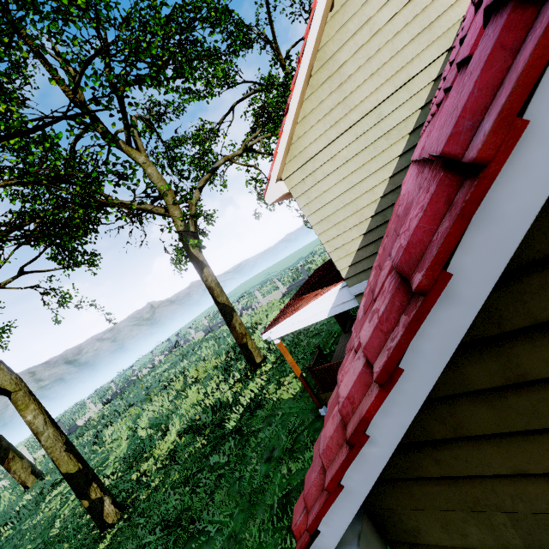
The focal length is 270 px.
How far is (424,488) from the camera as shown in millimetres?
1611

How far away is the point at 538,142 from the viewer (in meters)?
0.70

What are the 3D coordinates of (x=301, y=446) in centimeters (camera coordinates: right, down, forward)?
(77, 492, 786)

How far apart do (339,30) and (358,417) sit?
21.0 ft

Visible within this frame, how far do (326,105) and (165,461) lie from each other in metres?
14.2

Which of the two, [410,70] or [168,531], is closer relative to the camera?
[410,70]

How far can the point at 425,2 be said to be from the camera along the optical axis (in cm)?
443

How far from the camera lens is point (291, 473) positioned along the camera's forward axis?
7199mm

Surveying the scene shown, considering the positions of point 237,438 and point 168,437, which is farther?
point 168,437

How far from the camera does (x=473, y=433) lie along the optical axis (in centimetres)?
136

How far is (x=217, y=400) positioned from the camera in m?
13.6

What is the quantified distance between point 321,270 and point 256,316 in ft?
52.1

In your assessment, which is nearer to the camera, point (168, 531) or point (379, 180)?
point (379, 180)

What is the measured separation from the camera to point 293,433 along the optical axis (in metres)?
8.56

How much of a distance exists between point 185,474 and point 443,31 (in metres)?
13.7

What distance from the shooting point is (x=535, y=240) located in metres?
1.00

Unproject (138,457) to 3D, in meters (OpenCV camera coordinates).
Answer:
(-6.53, 8.79, 13.18)

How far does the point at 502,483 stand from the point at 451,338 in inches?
43.1

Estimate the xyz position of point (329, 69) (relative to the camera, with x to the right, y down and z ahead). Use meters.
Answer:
(1.06, -3.94, 5.27)

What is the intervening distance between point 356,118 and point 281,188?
199 centimetres

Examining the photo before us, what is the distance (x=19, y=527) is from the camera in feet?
47.5

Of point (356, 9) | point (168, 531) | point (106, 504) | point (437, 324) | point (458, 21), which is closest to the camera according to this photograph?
point (437, 324)

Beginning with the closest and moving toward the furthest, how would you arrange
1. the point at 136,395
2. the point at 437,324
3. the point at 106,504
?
the point at 437,324 → the point at 106,504 → the point at 136,395
